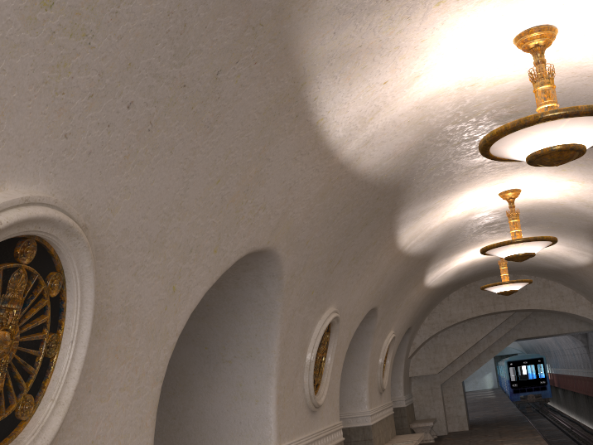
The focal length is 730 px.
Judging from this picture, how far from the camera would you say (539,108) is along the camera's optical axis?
199 inches

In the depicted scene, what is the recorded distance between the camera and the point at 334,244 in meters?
7.34

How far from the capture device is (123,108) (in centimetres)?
323

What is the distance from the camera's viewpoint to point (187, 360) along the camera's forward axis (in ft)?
23.4

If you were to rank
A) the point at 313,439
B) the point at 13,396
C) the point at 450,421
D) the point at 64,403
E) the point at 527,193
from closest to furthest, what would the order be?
the point at 13,396
the point at 64,403
the point at 313,439
the point at 527,193
the point at 450,421

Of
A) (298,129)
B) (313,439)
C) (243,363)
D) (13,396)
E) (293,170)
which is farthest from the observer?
(313,439)

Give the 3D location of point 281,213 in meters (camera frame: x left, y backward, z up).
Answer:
(0.12, -5.58, 0.07)

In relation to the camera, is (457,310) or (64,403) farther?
(457,310)

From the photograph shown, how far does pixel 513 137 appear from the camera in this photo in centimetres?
485

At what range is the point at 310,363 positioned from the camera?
26.5 feet

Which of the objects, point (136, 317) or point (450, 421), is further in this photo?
point (450, 421)

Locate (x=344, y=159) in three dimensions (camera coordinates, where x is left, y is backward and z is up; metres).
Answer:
(-0.38, -5.88, 0.50)

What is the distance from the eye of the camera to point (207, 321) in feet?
22.6

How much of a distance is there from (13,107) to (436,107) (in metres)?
4.05

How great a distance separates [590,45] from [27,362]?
14.5ft

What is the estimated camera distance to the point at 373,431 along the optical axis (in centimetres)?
1267

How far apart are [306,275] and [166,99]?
3.81 meters

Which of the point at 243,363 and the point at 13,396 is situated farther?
the point at 243,363

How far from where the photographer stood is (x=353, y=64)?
463cm

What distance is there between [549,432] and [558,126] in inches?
1053

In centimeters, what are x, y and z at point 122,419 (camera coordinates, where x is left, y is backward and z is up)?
(96, -403, -109)

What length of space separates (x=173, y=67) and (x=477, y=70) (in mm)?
2985

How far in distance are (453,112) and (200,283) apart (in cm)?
283
